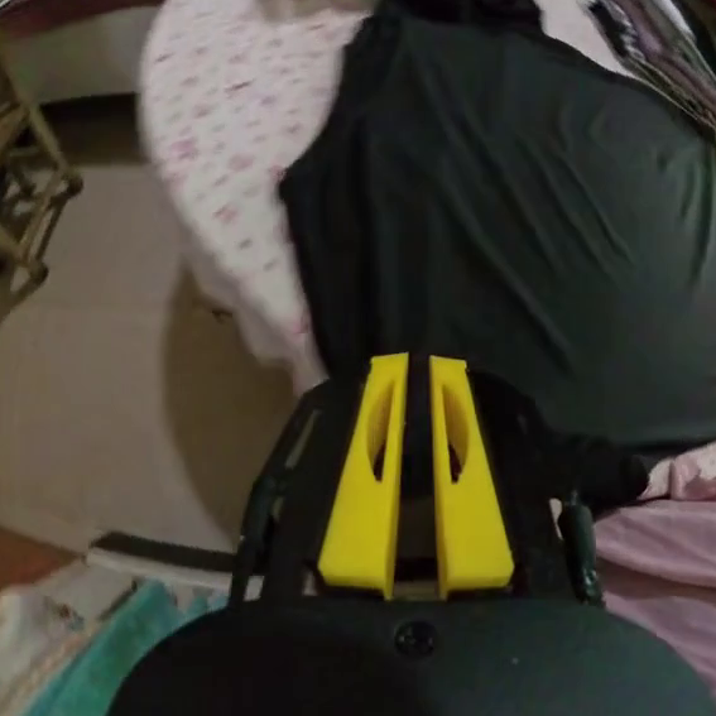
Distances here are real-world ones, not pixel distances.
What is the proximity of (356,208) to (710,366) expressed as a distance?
48.9 cm

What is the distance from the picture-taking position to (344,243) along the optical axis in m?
0.280

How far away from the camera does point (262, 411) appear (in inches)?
45.05

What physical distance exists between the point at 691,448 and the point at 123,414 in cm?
144.5

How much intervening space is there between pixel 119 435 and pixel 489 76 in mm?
1365

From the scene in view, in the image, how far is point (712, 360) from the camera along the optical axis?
324mm

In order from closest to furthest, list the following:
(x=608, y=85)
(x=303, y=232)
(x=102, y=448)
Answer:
(x=303, y=232) → (x=608, y=85) → (x=102, y=448)

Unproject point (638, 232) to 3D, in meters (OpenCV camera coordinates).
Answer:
(0.346, -0.163, 0.340)

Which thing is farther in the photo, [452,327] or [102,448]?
[102,448]

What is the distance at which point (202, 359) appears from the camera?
1151 millimetres

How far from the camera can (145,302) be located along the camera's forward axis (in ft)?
3.808

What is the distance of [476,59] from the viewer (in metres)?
0.354

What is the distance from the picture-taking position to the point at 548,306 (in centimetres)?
29.6

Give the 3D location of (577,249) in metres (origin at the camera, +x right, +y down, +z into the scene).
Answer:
(0.227, -0.117, 0.316)

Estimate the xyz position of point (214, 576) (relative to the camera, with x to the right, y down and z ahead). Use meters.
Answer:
(-0.391, 0.551, 0.786)

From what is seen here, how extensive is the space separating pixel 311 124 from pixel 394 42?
7.07 inches

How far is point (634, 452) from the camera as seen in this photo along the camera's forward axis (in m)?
0.277

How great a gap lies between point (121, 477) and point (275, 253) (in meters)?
1.183

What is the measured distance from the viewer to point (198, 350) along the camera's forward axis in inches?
45.51

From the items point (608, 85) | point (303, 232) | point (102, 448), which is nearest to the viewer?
point (303, 232)

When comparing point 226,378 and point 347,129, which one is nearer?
point 347,129

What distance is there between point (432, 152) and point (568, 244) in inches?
6.66

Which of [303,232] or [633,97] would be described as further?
[633,97]
